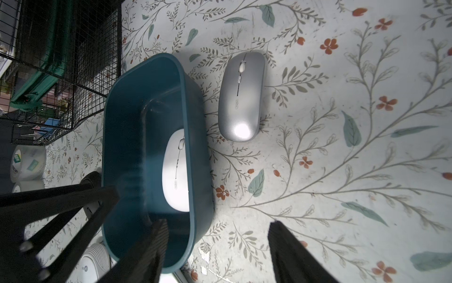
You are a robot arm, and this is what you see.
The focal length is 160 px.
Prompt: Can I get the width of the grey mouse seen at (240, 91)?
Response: 5.3 cm.

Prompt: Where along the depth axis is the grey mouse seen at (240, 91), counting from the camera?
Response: 19.6 cm.

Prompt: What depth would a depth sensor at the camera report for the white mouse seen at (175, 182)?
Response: 21.6 cm.

